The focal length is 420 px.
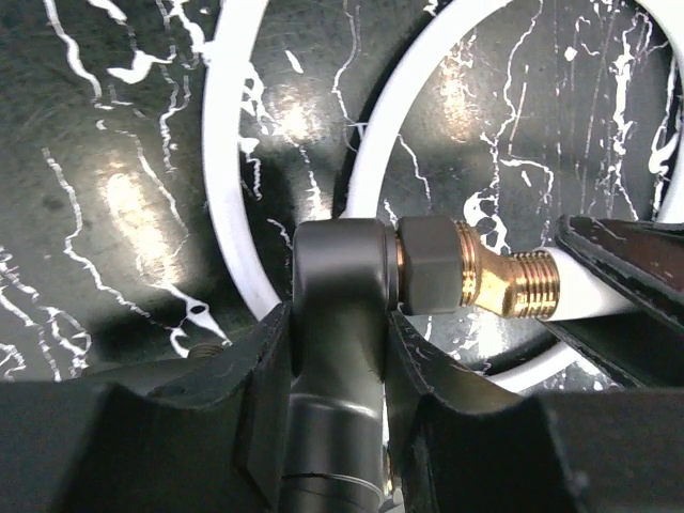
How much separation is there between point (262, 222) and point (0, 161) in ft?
0.333

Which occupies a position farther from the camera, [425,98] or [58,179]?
[425,98]

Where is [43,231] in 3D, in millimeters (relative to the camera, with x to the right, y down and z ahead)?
(-123, -12, 169)

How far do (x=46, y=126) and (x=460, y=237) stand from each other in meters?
0.157

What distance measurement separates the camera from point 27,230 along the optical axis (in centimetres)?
16.7

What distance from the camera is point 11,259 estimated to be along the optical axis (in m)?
0.169

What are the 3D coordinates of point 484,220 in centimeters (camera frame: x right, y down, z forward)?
(7.9, -2.2, 23.3)

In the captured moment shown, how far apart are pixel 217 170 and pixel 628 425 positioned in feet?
0.542

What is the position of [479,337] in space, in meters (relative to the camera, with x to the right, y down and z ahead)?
(0.087, 0.049, 0.266)

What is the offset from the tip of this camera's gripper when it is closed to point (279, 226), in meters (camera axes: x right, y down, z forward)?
(-0.028, -0.036, 0.049)

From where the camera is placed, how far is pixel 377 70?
18.5cm

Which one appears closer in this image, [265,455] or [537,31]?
[265,455]

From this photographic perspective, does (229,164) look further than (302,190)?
No

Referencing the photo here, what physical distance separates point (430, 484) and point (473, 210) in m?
0.181

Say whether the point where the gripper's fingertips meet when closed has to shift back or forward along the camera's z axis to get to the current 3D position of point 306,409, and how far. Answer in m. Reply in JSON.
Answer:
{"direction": "back", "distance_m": 0.022}

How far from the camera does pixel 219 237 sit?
182mm

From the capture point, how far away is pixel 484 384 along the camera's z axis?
80 millimetres

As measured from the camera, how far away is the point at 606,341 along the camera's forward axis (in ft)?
0.392

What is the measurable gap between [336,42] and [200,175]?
0.266ft

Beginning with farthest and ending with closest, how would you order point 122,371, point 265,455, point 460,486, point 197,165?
point 197,165, point 122,371, point 265,455, point 460,486

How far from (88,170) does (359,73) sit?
12.0 centimetres

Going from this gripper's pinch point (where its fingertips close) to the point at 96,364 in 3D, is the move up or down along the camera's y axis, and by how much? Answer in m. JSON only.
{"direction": "down", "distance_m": 0.030}

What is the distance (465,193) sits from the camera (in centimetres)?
22.3

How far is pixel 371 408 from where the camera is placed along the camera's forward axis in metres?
0.131

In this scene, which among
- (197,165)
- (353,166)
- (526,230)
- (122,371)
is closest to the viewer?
(122,371)

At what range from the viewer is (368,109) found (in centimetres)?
19.0

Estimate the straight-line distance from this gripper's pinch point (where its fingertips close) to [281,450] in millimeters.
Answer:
51
